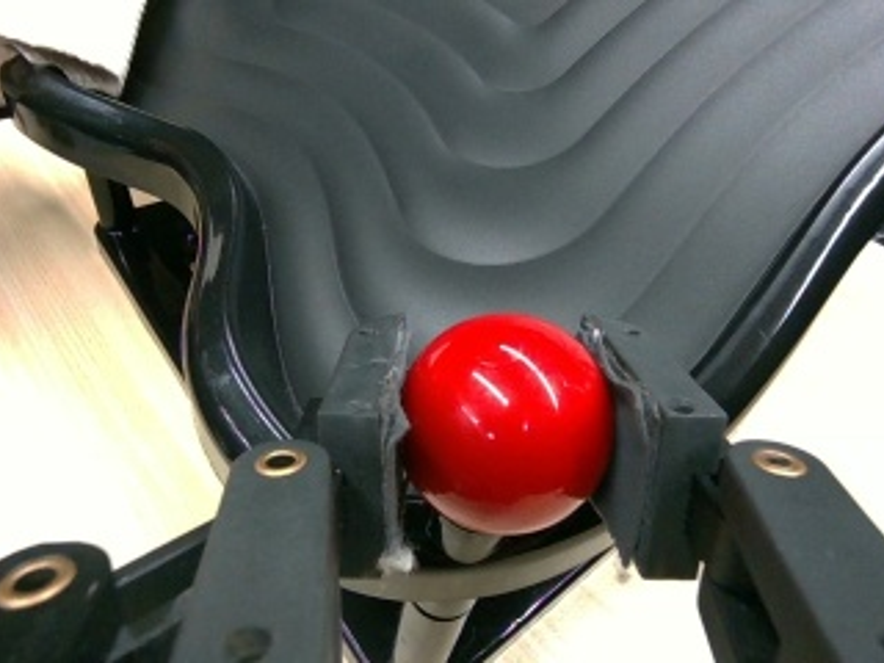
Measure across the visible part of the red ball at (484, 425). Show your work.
Real size ≈ 2.8 cm
Edge pixels: (412, 425), (611, 425)
Size in pixels = 611 − 412 = 199 px
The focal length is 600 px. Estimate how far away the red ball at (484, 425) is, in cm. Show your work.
Distance from the camera = focal length × real size / size in pixels = 600 × 2.8 / 199 = 8.4 cm
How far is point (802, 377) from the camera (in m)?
0.306
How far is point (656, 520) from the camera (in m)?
0.076
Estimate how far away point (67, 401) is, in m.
0.238
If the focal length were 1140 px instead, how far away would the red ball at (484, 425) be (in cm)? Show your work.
Distance from the camera = focal length × real size / size in pixels = 1140 × 2.8 / 199 = 16.0 cm
